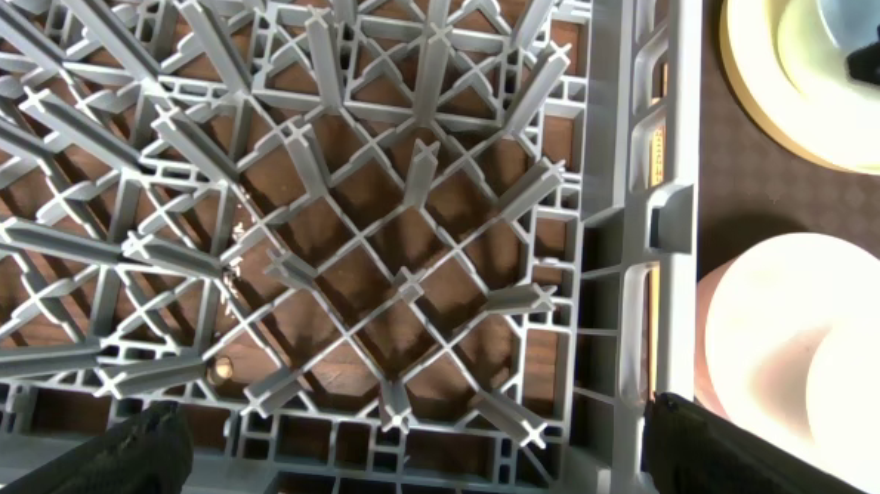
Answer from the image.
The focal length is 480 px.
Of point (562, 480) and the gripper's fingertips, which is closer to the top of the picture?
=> the gripper's fingertips
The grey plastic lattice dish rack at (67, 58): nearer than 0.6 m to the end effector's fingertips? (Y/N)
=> Y
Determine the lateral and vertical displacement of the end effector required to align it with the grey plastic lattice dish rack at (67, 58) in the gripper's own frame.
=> left 0.193 m and up 0.053 m
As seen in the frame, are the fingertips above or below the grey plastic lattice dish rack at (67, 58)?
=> below
